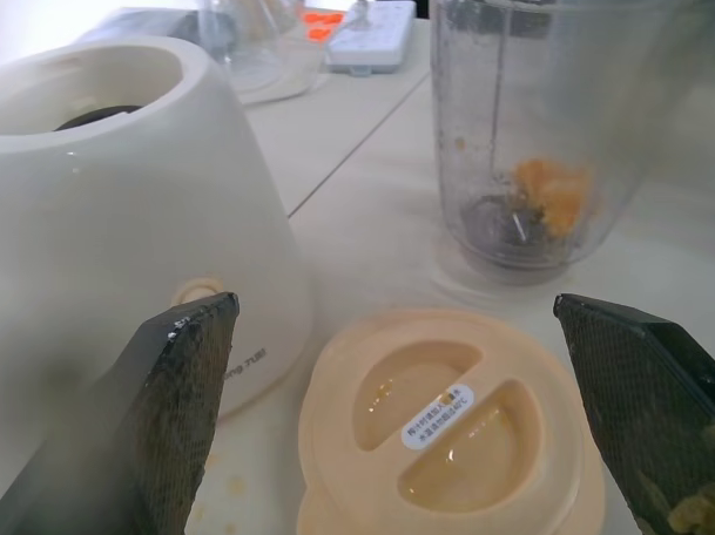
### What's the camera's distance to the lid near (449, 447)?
I'd say 20.0cm.

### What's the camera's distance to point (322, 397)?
I'd say 21.9cm.

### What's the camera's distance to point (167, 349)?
I'd say 6.7cm.

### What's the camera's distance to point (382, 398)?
I'd say 22.2cm.

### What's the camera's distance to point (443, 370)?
I'd say 23.1cm.

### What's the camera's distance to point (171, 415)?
I'd say 6.6cm.

